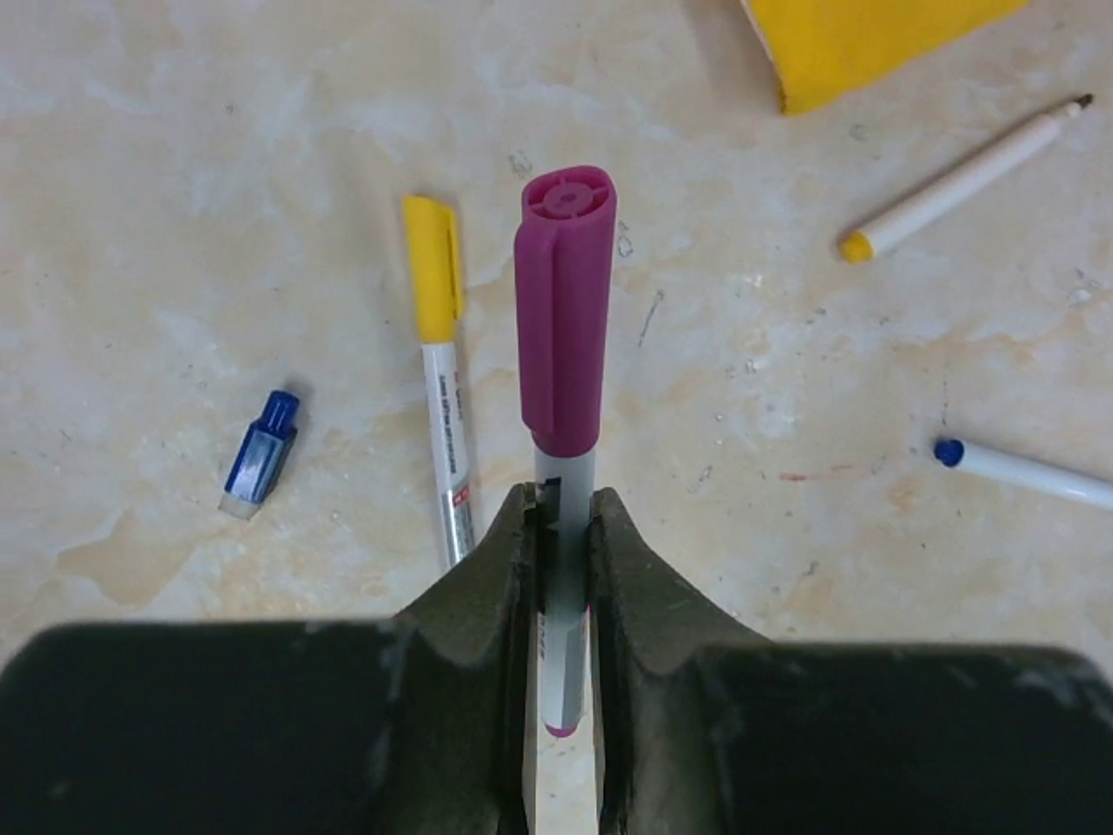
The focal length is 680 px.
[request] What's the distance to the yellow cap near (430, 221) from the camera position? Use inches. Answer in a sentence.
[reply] In camera coordinates, the yellow cap near (430, 221) has a depth of 7.6 in.
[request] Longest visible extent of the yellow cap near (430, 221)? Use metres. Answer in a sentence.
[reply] The object referred to as the yellow cap near (430, 221) is roughly 0.041 m long.
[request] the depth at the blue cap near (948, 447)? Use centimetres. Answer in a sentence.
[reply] The estimated depth of the blue cap near (948, 447) from the camera is 22.6 cm.
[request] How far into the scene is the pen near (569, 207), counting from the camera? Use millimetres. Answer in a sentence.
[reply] The estimated depth of the pen near (569, 207) from the camera is 82 mm.
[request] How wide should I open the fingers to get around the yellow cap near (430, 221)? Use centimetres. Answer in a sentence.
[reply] The breadth of the yellow cap near (430, 221) is about 1.4 cm.
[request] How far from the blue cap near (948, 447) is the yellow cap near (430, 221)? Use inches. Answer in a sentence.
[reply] The straight-line distance between the yellow cap near (430, 221) and the blue cap near (948, 447) is 7.2 in.
